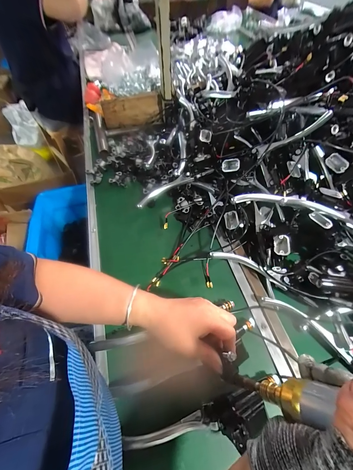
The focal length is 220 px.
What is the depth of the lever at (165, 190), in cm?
50.1
